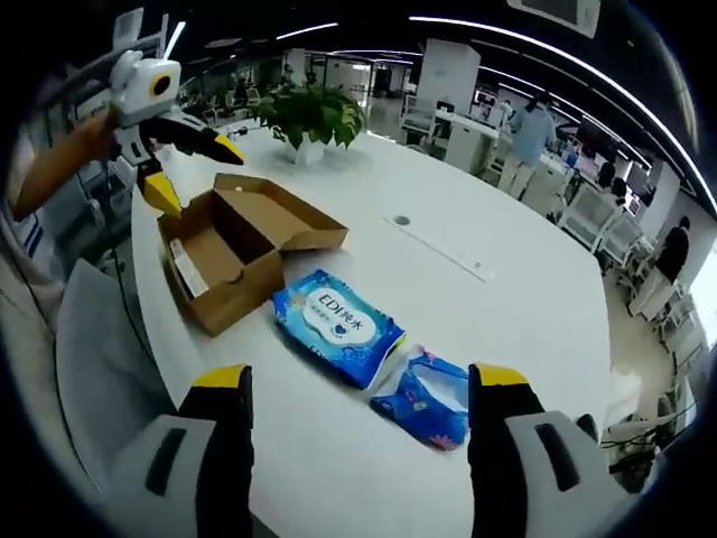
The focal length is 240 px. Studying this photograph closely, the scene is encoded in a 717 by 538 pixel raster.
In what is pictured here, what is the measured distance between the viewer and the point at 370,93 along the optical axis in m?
4.92

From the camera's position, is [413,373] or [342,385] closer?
[413,373]

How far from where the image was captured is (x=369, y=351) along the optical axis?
286mm

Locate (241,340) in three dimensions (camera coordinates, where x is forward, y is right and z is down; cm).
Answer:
(31.2, -17.8, 11.4)

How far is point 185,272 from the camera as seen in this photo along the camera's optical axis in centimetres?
30.6

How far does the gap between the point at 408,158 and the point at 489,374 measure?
0.99 meters

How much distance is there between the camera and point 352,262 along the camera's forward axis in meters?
0.45

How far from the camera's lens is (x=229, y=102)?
4.30m

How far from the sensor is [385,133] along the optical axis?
3.96 metres

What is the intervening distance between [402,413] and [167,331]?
0.39 m

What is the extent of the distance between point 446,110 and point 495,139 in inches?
55.73

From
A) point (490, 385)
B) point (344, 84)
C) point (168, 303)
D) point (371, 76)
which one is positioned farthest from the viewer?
point (344, 84)

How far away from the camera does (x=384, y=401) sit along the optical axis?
249 millimetres

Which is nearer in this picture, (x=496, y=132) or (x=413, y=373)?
(x=413, y=373)

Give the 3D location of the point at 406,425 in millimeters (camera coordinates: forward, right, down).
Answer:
(239, 58, 200)

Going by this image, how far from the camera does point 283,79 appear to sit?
4.57 meters

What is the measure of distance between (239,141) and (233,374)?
1.28 m
